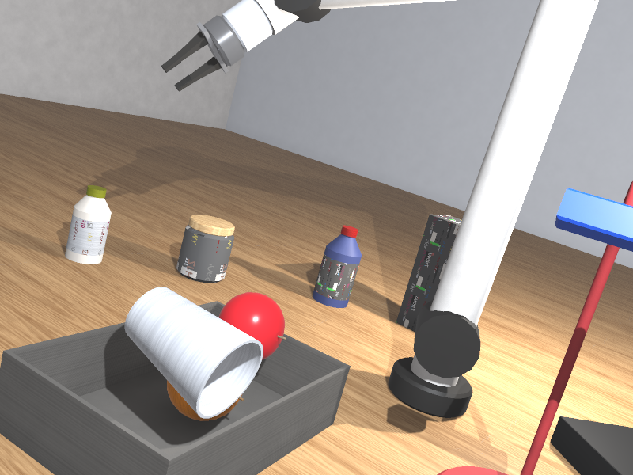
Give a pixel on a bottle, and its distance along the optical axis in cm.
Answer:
[338, 269], 115.5 cm

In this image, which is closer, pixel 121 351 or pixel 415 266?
pixel 121 351

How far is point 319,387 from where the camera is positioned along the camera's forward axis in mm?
677

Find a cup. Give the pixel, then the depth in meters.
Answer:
[194,350], 0.569 meters

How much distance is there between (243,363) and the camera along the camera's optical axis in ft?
2.071

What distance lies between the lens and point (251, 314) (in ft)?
2.276

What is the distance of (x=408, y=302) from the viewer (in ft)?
3.823

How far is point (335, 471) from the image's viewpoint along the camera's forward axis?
65.6 cm

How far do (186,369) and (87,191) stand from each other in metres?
0.570

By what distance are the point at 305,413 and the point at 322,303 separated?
51.0cm

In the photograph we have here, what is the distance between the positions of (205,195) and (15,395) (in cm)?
132.5

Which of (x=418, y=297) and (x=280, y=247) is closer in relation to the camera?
(x=418, y=297)

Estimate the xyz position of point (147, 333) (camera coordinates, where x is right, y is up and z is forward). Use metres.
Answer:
(-0.157, -0.089, 0.597)

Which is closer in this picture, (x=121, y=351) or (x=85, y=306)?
(x=121, y=351)

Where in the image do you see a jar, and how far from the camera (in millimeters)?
(206,248), 1092 millimeters

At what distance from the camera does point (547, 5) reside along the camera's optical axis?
76.4cm

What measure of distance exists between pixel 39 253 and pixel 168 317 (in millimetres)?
542

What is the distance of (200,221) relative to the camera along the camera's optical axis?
110.2 cm

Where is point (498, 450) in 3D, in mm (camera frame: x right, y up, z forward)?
(226, -264, 796)

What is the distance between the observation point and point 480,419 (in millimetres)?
872
